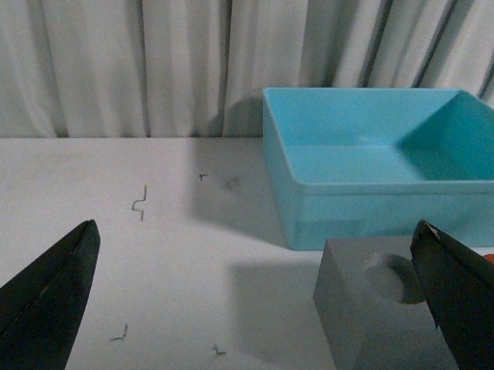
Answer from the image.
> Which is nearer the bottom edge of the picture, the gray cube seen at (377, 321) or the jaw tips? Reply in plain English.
The gray cube seen at (377, 321) is nearer the bottom of the picture than the jaw tips.
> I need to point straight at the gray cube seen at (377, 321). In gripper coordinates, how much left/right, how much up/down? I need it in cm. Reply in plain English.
To line the gripper up with the gray cube seen at (377, 321) in its own frame, it should move 10.7 cm to the right and 17.3 cm down.
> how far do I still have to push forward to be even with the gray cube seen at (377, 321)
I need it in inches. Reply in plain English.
Ignoring sideways offset, the gray cube seen at (377, 321) is ahead of the fingertips along the approach axis by 3.7 in.
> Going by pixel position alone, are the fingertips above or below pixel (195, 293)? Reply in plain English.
In the image, the fingertips are above pixel (195, 293).
